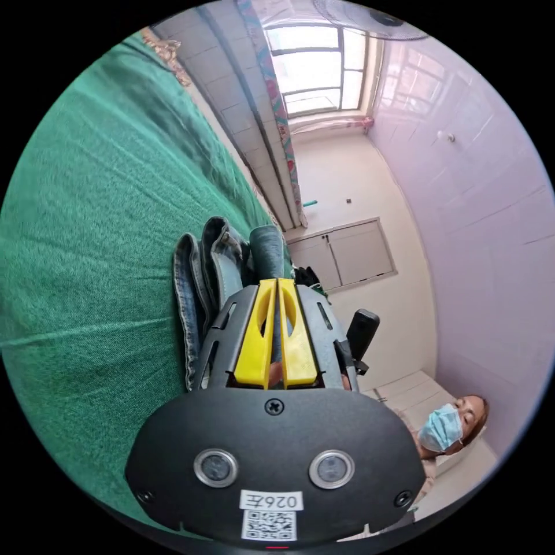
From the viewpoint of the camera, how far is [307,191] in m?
3.825

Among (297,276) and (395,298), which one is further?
(395,298)

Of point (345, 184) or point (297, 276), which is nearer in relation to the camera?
point (297, 276)

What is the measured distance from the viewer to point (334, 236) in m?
3.753

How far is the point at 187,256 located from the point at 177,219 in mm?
76

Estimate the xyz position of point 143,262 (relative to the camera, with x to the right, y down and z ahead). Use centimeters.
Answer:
(-16.2, -2.5, 15.3)

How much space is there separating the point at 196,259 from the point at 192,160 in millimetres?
316

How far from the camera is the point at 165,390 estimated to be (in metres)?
0.129

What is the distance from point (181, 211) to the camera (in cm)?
24.2

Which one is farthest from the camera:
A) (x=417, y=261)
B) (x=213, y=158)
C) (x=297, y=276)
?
(x=417, y=261)

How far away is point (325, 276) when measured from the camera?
12.567 feet

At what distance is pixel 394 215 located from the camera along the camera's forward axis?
135.33 inches

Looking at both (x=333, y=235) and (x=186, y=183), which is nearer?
(x=186, y=183)

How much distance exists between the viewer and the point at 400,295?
337.8cm

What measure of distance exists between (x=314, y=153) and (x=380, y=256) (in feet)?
11.199

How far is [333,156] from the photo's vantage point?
3.699 meters

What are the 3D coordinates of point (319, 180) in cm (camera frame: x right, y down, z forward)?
(103.8, -272.7, 378.2)

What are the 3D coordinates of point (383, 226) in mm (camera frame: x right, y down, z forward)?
(2596, -1425, 3518)

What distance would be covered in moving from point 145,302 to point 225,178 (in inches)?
19.86

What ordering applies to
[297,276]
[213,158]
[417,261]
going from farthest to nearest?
[417,261] > [297,276] > [213,158]

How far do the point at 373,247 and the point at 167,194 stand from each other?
426.6cm

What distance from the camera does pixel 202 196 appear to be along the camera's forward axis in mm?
322

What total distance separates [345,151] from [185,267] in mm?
5518
